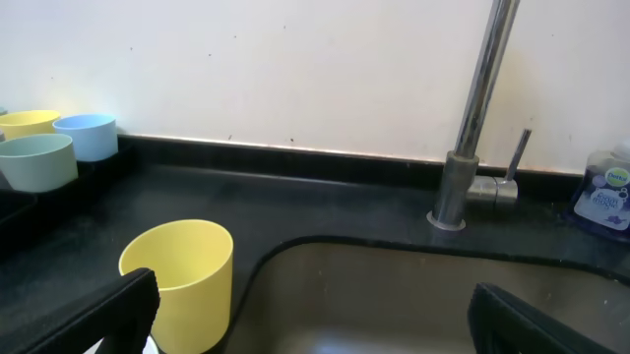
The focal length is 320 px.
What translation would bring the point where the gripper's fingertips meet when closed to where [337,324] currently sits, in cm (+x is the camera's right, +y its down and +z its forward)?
(3.0, 14.7, 30.8)

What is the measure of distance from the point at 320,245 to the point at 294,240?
0.030 metres

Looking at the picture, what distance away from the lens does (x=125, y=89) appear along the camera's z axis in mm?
493

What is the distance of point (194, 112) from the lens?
1.627 ft

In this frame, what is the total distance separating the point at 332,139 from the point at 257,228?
7.21 inches

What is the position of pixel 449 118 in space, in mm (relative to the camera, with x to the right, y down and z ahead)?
(192, -87, 455)

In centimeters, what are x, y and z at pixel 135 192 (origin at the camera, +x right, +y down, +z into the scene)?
(-25.2, 1.7, 45.5)

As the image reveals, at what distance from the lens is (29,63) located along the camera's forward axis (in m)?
0.496

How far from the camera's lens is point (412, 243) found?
0.373 m

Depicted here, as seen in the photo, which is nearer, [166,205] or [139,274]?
[139,274]

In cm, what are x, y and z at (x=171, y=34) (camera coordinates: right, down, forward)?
(-19.8, -20.4, 44.8)

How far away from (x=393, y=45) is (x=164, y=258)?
0.367 m

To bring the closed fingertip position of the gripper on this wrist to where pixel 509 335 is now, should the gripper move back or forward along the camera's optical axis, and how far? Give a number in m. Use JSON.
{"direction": "back", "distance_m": 0.019}

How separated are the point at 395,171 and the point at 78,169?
0.446 metres

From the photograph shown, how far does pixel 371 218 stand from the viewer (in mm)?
416

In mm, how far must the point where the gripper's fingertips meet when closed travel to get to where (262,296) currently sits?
243

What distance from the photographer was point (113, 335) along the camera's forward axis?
7.8 centimetres

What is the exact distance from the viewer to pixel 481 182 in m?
0.387

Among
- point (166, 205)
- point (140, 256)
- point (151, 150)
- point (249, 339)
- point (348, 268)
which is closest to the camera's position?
point (140, 256)

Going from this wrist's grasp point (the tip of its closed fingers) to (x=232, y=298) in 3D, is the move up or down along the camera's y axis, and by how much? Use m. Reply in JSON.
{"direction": "down", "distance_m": 0.072}

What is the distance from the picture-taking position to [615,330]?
1.085 ft

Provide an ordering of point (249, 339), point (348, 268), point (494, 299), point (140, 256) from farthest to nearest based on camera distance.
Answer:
point (348, 268)
point (249, 339)
point (140, 256)
point (494, 299)

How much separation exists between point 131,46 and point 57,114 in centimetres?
17.5

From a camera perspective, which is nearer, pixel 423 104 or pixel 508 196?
pixel 508 196

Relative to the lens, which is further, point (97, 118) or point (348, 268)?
point (97, 118)

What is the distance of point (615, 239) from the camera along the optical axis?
39.9 centimetres

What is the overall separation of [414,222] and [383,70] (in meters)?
0.208
